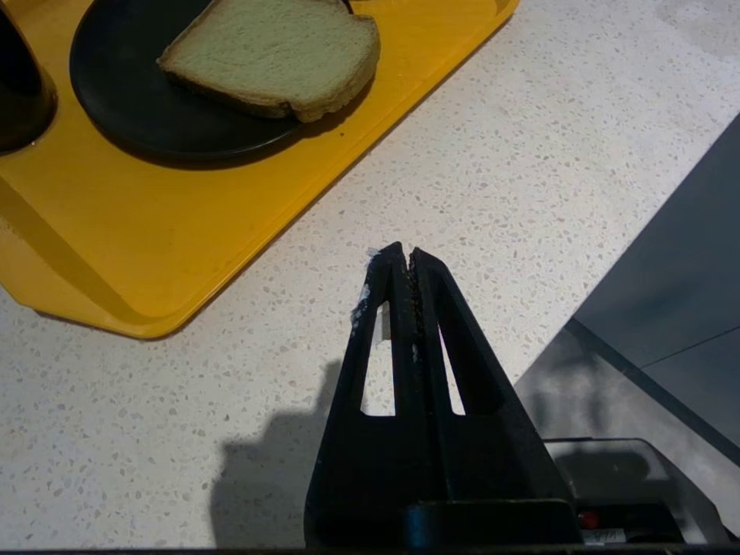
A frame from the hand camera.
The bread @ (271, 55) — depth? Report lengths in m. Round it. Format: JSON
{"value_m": 0.34}

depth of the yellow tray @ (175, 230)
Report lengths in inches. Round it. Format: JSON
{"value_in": 13}

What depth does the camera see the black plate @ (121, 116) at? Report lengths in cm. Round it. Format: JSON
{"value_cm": 34}

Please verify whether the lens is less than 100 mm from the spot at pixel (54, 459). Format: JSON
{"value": false}

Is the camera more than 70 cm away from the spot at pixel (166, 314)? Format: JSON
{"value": false}

